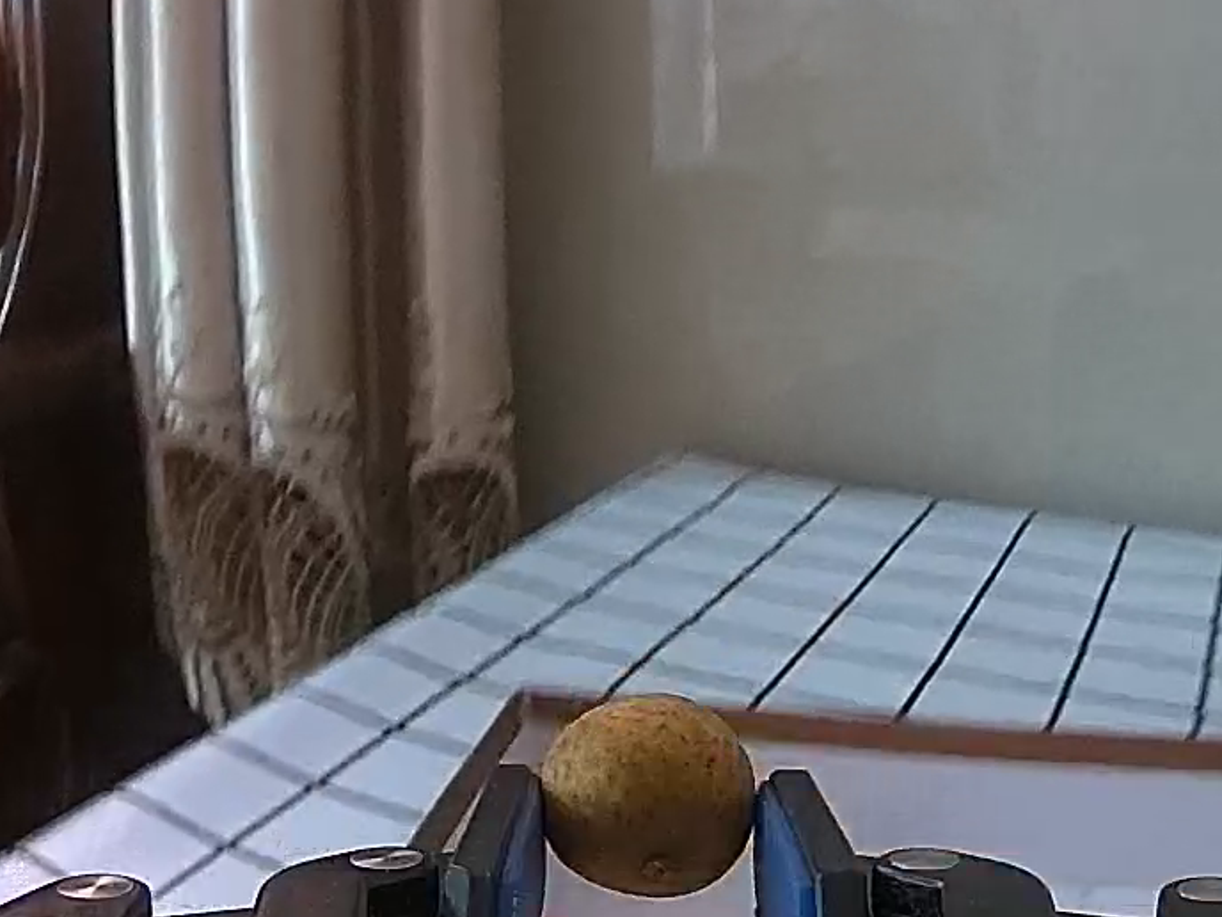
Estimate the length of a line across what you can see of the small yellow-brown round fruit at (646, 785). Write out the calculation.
Real size ≈ 2.3 cm
Endpoints: (635, 697), (660, 896)
Apparent size = √((660 - 635)² + (896 - 697)²) = 201 px
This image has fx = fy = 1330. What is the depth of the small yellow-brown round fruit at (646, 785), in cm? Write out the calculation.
Depth = focal length × real size / apparent size = 1330 × 2.3 / 201 = 15.2 cm
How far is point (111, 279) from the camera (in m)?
0.713
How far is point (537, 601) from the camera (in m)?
0.517
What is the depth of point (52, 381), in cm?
67.6
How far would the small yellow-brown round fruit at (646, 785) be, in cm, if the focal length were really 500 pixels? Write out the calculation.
Depth = focal length × real size / apparent size = 500 × 2.3 / 201 = 5.7 cm
